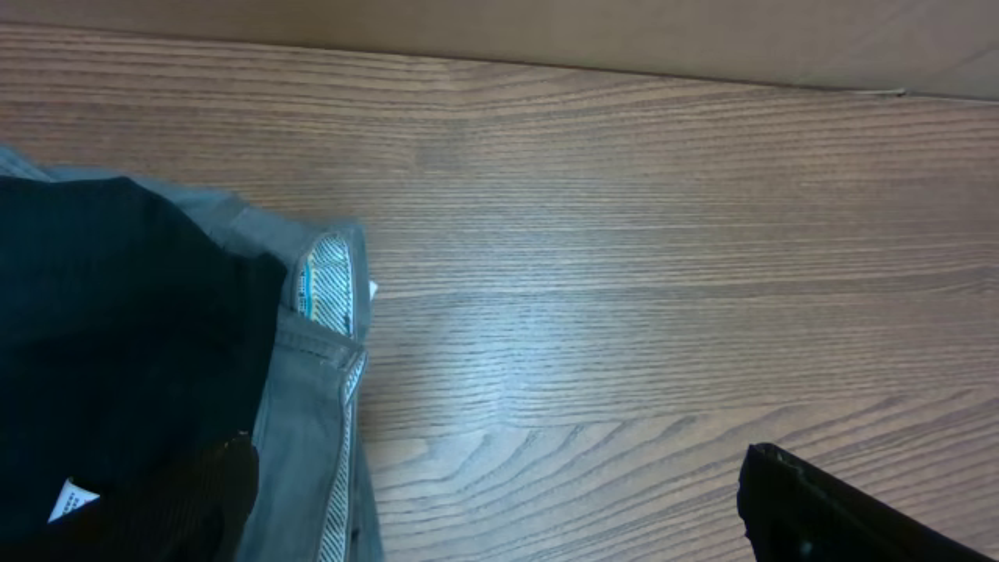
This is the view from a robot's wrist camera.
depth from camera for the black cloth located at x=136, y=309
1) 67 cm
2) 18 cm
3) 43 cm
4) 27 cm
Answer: 2)
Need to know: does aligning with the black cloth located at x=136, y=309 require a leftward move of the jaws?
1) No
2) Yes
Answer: 2)
